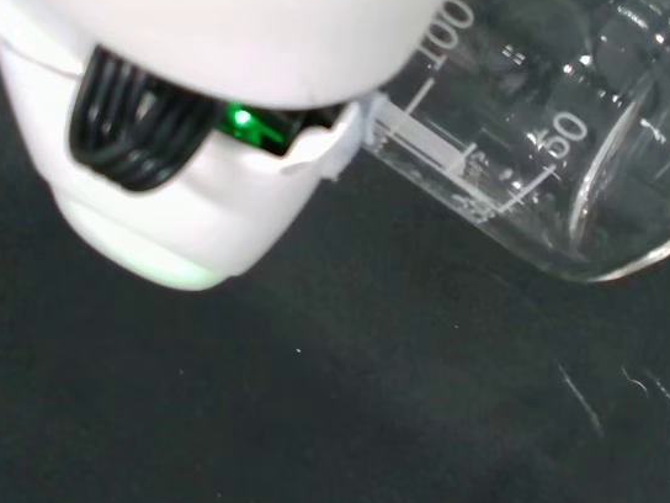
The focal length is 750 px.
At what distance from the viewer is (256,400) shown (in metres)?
0.225

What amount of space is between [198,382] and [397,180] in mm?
92

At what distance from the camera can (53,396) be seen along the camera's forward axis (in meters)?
0.212

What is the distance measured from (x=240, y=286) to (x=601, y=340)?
12.4 centimetres

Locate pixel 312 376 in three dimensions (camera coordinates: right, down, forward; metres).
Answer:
(-0.007, 0.038, 0.230)

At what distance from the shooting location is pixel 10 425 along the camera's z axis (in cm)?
20.8

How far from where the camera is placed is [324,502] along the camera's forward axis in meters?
0.222

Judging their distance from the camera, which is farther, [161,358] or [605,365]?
[605,365]

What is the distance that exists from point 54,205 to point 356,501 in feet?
0.409

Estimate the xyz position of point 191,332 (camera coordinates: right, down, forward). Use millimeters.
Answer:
(-43, 24, 225)

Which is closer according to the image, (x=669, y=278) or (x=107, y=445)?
(x=107, y=445)

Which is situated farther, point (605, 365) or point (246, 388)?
point (605, 365)

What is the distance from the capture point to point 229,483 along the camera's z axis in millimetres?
217

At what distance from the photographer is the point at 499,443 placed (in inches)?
9.41

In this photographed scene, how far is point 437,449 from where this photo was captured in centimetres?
23.4

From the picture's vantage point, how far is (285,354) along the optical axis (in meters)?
0.230

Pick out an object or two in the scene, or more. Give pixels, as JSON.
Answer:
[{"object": "held beaker", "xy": [573, 130]}]

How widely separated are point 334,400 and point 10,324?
95mm
